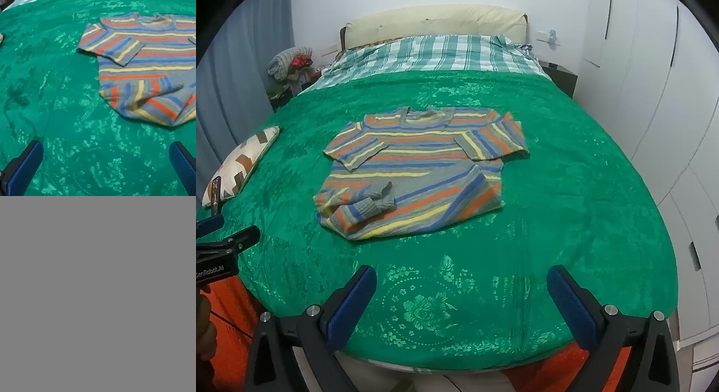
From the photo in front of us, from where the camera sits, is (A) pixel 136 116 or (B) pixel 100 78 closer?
(A) pixel 136 116

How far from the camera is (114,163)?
0.237m

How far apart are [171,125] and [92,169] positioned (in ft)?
0.530

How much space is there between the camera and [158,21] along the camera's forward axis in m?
0.447

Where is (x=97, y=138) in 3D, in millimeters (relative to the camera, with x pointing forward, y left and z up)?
(266, 1, -73)

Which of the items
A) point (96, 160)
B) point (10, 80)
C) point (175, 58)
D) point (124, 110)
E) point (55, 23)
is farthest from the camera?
point (55, 23)

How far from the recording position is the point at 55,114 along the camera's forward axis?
308mm

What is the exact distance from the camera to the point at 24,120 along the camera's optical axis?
0.310 metres

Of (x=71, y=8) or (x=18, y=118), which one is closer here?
(x=18, y=118)

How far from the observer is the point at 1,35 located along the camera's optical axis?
0.582 meters

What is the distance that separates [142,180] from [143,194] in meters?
0.025

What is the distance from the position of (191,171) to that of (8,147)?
331 millimetres

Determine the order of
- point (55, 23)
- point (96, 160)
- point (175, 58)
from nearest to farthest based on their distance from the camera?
point (96, 160) → point (175, 58) → point (55, 23)

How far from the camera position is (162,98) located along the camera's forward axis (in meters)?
0.263

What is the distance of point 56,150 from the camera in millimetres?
264

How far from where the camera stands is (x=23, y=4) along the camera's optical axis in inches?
38.57

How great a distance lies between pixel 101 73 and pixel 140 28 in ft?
0.734

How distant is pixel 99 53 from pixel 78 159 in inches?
10.39

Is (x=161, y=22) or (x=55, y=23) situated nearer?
(x=161, y=22)

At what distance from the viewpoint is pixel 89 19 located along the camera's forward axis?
0.530 m

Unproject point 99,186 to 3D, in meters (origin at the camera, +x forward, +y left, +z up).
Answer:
(0.221, -0.001, -0.145)

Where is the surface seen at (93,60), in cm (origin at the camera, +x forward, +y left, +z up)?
(38.6, 1.1, 9.8)

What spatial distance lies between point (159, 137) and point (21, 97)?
0.327 metres
